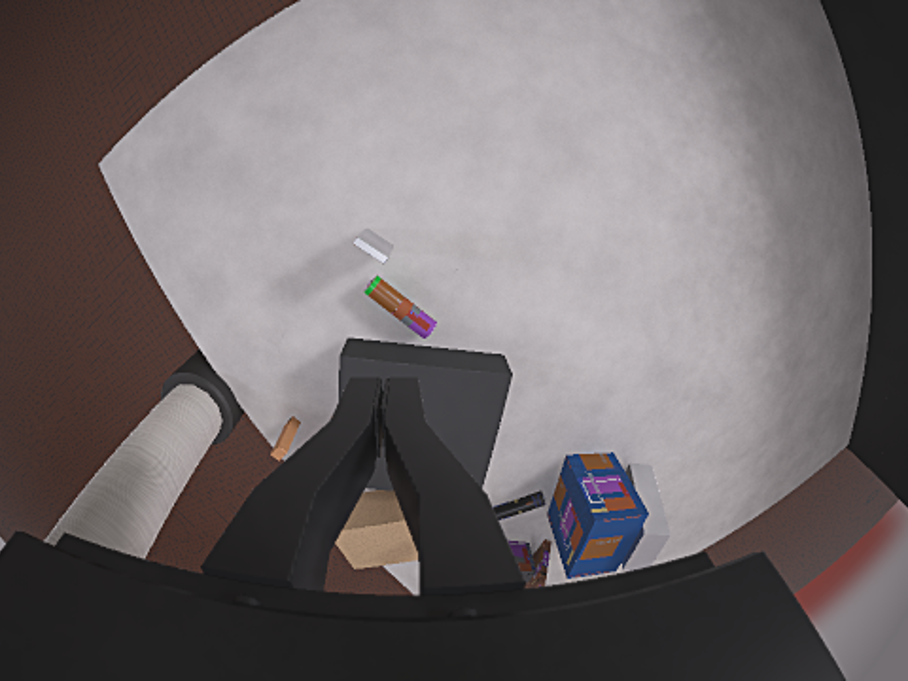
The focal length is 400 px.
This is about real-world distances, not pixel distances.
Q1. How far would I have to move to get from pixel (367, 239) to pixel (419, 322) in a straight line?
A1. 84 mm

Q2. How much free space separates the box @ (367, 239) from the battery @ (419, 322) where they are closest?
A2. 20 mm

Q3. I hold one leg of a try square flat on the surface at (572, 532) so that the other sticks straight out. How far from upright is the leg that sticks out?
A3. 90 degrees

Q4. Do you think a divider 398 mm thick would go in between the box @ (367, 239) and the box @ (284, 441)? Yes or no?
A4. No

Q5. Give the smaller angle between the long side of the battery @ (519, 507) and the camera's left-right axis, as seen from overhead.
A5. 20 degrees

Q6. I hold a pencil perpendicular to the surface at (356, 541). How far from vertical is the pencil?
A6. 0 degrees

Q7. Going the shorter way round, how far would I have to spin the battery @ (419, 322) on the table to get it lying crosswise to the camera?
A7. 42 degrees

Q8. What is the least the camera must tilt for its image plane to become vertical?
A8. 66 degrees

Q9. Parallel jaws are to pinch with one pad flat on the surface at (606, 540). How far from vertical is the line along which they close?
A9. 0 degrees

